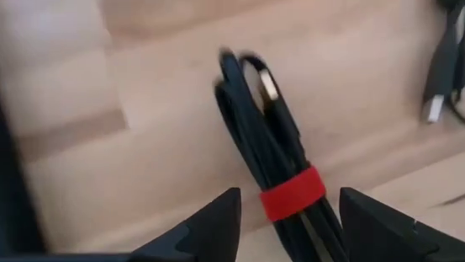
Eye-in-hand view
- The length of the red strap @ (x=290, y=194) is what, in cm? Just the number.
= 2.9
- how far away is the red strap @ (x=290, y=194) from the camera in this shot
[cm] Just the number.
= 11.9
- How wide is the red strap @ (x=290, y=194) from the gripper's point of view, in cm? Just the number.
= 1.5
